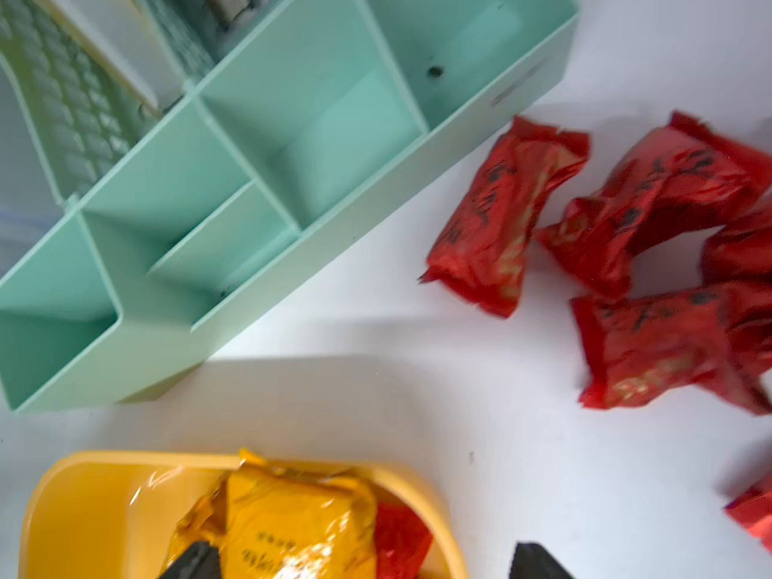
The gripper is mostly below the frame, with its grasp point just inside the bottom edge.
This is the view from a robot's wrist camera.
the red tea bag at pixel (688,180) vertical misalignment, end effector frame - up: 7.0 centimeters
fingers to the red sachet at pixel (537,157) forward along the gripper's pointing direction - 13.7 centimeters
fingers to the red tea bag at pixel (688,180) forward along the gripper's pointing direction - 10.7 centimeters
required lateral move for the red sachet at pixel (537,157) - right
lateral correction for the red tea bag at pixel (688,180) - right
